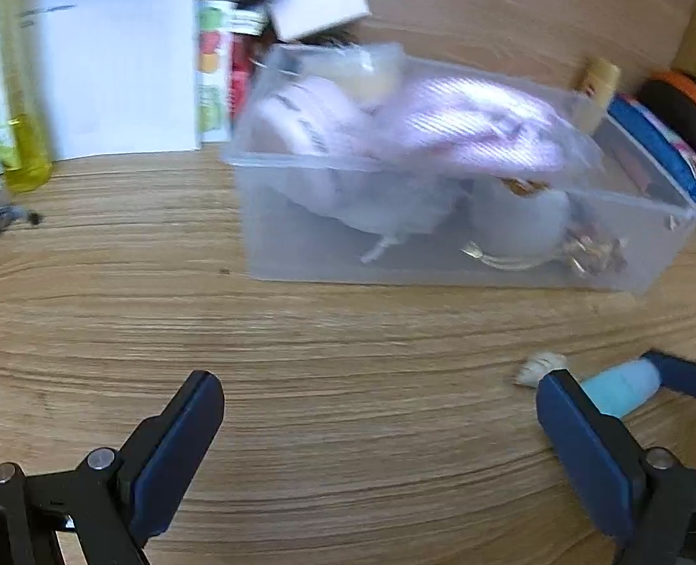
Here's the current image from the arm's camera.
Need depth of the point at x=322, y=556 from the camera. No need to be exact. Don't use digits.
twelve centimetres

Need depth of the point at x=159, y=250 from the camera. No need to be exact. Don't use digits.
twenty-one centimetres

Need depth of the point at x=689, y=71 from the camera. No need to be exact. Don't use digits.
thirty-two centimetres

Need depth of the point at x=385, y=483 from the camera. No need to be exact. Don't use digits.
fourteen centimetres

